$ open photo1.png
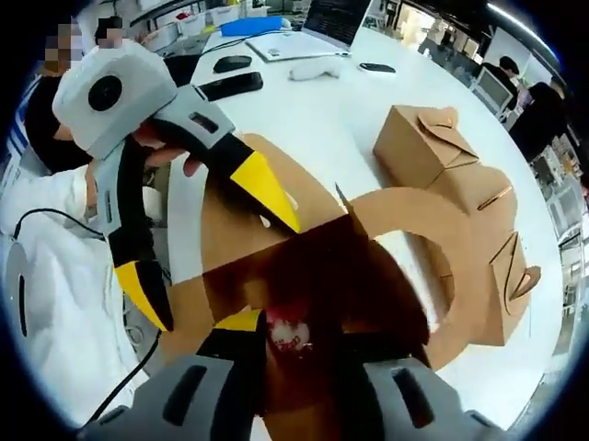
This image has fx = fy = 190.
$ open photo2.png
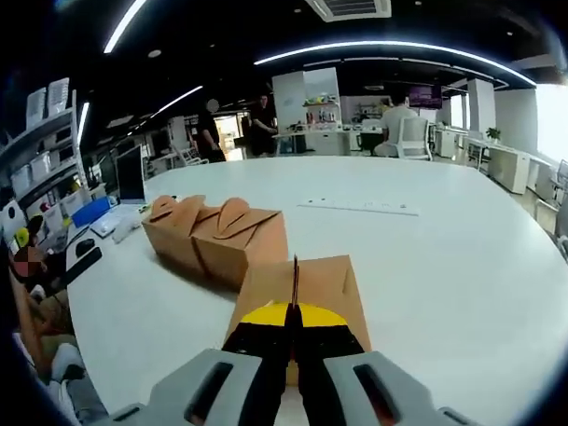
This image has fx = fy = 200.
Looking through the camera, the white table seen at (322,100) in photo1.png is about 28.5 centimetres away.
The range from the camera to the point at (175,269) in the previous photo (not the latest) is 17.6 centimetres.
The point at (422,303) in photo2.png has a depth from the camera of 18.1 centimetres.
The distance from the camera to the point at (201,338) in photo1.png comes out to 8.7 centimetres.
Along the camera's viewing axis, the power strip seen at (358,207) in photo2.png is 43.2 centimetres out.
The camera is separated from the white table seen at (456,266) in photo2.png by 20.9 centimetres.
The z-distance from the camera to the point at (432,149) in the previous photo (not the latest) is 14.3 centimetres.
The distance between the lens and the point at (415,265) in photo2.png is 24.0 centimetres.
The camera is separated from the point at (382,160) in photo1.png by 22.9 centimetres.
